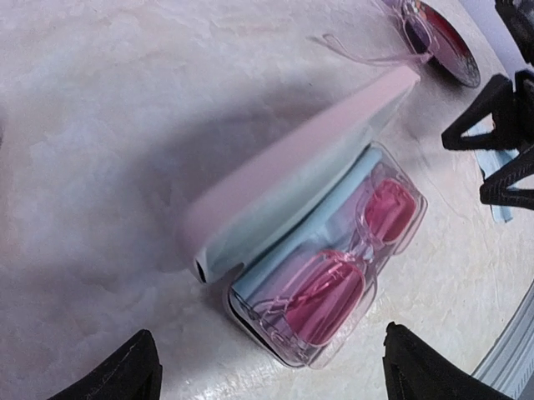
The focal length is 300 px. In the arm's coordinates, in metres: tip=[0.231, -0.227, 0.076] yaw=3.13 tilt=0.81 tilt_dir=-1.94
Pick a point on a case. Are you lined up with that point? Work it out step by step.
Case: at (312, 217)
Where the gripper would land, going straight down: (229, 324)
Gap right in the picture ≈ 0.044 m
Gap up in the picture ≈ 0.061 m
Picture right, in the arm's axes = (cos(yaw), sin(yaw)) = (cos(3.13), sin(3.13)) = (-1.000, 0.012)
Picture up, in the arm's axes = (-sin(yaw), cos(yaw)) = (-0.012, -1.000)
Move = gap right × picture right + gap up × picture up = 0.044 × (-1.000, 0.012) + 0.061 × (-0.012, -1.000) = (-0.045, -0.060) m
Target = tip + move = (0.231, -0.227) + (-0.045, -0.060) = (0.186, -0.287) m
Distance to move = √((-0.045)² + (-0.060)²) = 0.075 m
Lined up (within 0.02 m)? 0.075 ≥ 0.02, so no
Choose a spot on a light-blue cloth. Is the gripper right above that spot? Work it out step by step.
Light-blue cloth: at (492, 160)
Where the gripper would land, going straight down: (229, 324)
Gap right in the picture ≈ 0.335 m
Gap up in the picture ≈ 0.154 m
Picture right, in the arm's axes = (cos(yaw), sin(yaw)) = (cos(3.13), sin(3.13)) = (-1.000, 0.012)
Picture up, in the arm's axes = (-sin(yaw), cos(yaw)) = (-0.012, -1.000)
Move = gap right × picture right + gap up × picture up = 0.335 × (-1.000, 0.012) + 0.154 × (-0.012, -1.000) = (-0.337, -0.150) m
Target = tip + move = (0.231, -0.227) + (-0.337, -0.150) = (-0.106, -0.377) m
Distance to move = √((-0.337)² + (-0.150)²) = 0.369 m
Lined up (within 0.02 m)? 0.369 ≥ 0.02, so no
